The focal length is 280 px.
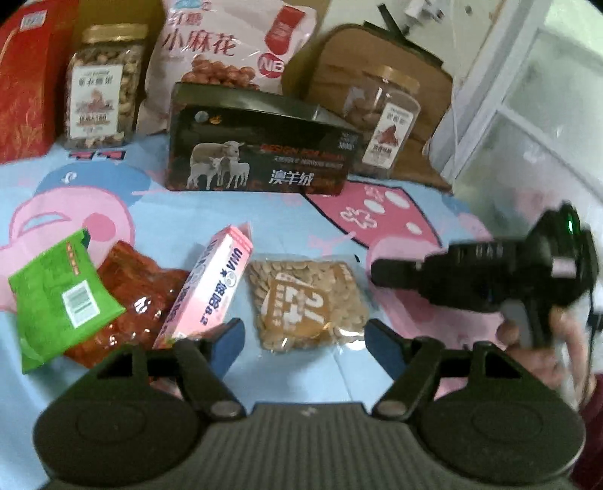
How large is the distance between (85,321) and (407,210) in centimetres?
36.8

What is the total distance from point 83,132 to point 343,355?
0.346 m

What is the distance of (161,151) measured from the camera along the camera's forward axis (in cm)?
27.2

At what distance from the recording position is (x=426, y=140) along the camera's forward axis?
589mm

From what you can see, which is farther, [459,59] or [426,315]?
[459,59]

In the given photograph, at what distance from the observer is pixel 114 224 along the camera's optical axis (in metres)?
0.173

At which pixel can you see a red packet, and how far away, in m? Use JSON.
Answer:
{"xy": [132, 302], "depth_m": 0.130}

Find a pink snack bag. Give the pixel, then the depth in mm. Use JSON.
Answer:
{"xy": [234, 49], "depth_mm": 269}

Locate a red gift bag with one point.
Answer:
(23, 83)

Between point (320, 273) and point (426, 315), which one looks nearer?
point (320, 273)

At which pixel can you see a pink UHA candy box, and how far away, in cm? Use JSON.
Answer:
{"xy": [211, 290], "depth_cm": 13.5}

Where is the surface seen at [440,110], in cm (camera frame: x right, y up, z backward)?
(30.3, 34.3, -53.3)

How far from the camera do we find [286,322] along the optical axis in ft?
0.511

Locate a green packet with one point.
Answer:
(60, 298)

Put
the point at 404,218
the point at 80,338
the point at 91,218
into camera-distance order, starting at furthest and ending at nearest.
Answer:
the point at 404,218, the point at 91,218, the point at 80,338

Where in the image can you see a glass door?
(528,113)

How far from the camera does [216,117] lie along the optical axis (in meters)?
0.198

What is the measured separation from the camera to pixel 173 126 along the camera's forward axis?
18.9 cm

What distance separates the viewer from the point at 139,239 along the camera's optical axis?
0.573 ft

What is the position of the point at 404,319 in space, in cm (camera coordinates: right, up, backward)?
(7.6, -4.8, -21.1)

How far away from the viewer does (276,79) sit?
31.6cm

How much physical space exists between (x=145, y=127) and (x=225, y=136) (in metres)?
0.177
